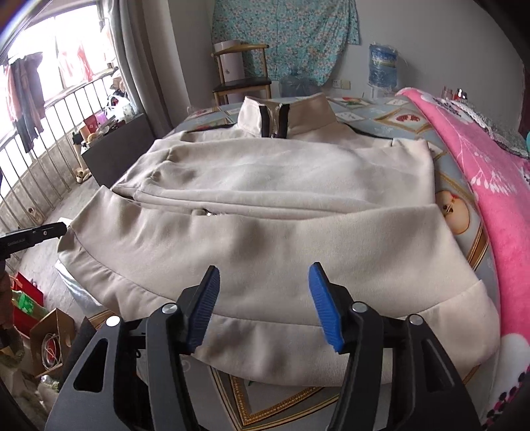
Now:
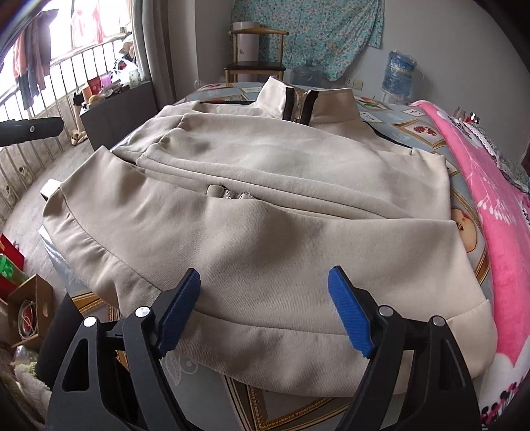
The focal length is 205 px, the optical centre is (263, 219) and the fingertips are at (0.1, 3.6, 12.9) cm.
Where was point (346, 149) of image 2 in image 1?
[320, 155]
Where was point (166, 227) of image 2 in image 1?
[160, 247]
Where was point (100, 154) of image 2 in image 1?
[102, 193]
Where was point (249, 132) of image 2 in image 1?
[229, 155]
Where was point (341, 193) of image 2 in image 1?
[306, 199]
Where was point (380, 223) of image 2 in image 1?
[348, 218]
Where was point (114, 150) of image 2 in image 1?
[113, 188]
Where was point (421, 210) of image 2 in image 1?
[401, 200]
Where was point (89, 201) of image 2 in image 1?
[97, 235]
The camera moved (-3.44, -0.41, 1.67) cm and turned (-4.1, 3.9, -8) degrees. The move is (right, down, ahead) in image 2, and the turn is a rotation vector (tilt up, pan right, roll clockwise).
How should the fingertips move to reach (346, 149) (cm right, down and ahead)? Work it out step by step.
In image 1: (320, 155)
Lens distortion: too large to triangulate
Estimated depth ~ 23.3 cm
Right of the camera ~ 10.4 cm
Down from the camera ~ -8.8 cm
From the fingertips = (right, down, depth) - fingertips = (10.4, -8.8, 23.3) - (0.1, 3.6, 12.9) = (10.3, -12.4, 10.4) cm
Is that point where the fingertips would close? no
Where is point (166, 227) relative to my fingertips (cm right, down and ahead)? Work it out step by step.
In image 1: (160, 247)
Lens distortion: too large to triangulate
Estimated depth ~ 14.7 cm
Right of the camera ~ -7.6 cm
Down from the camera ~ 0.7 cm
From the fingertips = (right, down, depth) - fingertips = (-7.6, 0.7, 14.7) - (0.1, 3.6, 12.9) = (-7.7, -2.9, 1.8) cm
Is that point where the fingertips would close? no
